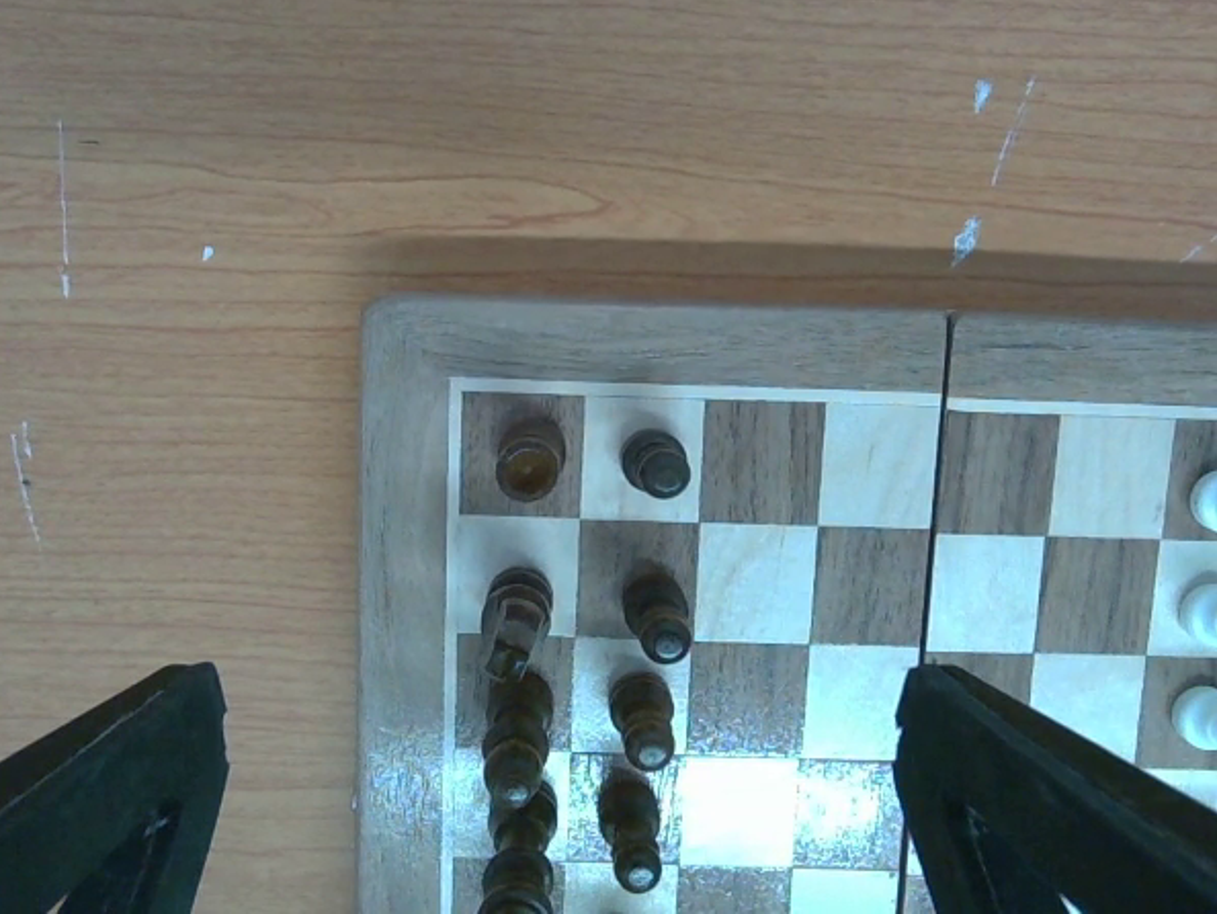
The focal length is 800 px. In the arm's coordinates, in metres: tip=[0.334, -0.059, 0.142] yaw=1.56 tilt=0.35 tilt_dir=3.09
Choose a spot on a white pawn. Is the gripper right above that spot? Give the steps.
White pawn: pixel (1207, 488)
Where the gripper would land: (555, 528)
Error right in the image ≈ 0.161 m
Error up in the image ≈ 0.010 m
Image right, in the arm's axes = (cos(yaw), sin(yaw)) = (cos(1.56), sin(1.56)) = (0.011, 1.000)
Image up, in the arm's axes = (-sin(yaw), cos(yaw)) = (-1.000, 0.011)
Move = error right × image right + error up × image up = 0.161 × (0.011, 1.000) + 0.010 × (-1.000, 0.011) = (-0.008, 0.161) m
Goal = tip + move = (0.334, -0.059) + (-0.008, 0.161) = (0.326, 0.102) m
Distance to move = √((-0.008)² + 0.161²) = 0.161 m
Lined up (within 0.02 m)? 0.161 ≥ 0.02, so no
